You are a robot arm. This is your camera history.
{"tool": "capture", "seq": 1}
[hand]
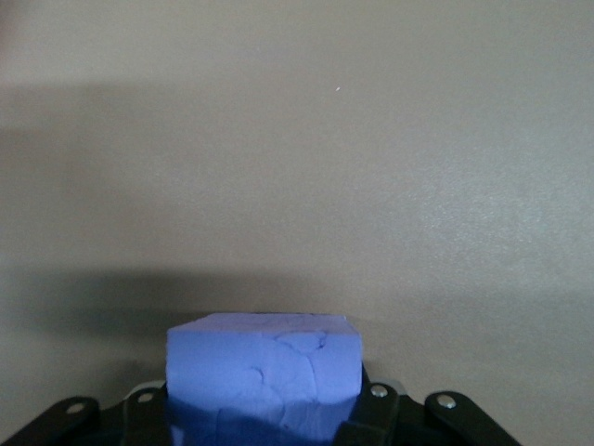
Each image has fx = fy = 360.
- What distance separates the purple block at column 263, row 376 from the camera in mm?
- 104 millimetres.
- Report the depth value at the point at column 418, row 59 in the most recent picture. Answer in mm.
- 180 millimetres.
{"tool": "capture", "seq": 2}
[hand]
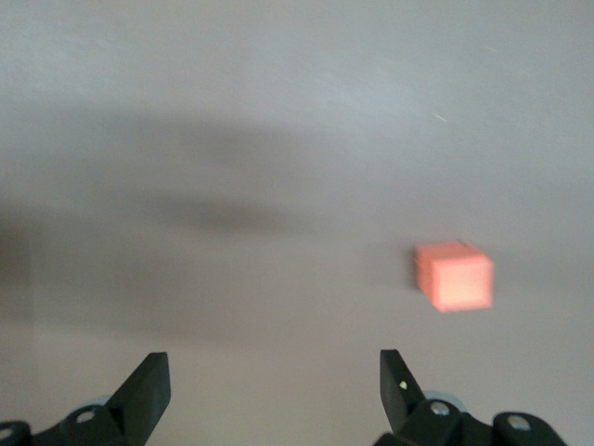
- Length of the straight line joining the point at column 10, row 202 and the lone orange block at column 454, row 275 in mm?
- 546 millimetres.
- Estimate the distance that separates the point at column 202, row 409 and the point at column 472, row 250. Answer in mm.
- 447 millimetres.
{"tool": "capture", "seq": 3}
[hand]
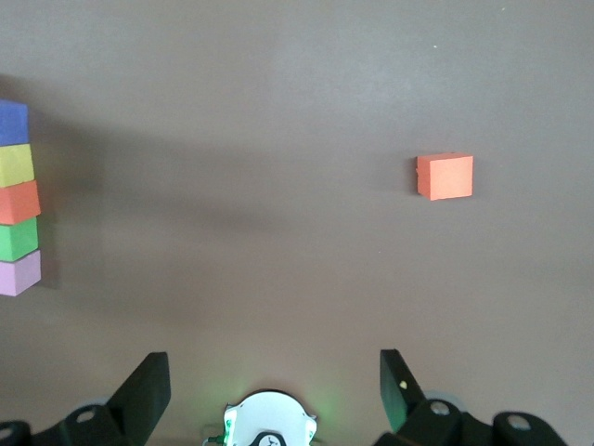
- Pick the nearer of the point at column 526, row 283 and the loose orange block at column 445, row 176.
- The loose orange block at column 445, row 176.
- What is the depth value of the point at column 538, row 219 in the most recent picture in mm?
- 600 millimetres.
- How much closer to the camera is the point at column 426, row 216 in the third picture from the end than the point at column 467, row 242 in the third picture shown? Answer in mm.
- 441 millimetres.
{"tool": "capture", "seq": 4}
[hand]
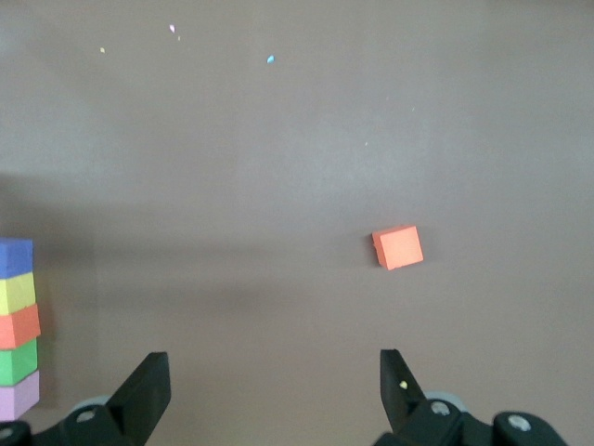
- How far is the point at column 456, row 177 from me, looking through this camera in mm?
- 646 millimetres.
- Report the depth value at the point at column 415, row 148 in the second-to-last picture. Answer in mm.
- 567 millimetres.
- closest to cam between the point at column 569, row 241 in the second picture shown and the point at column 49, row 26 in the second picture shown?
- The point at column 49, row 26 in the second picture shown.
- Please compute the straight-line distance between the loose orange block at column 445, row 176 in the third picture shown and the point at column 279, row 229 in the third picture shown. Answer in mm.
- 274 millimetres.
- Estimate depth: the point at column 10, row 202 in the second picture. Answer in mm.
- 444 millimetres.
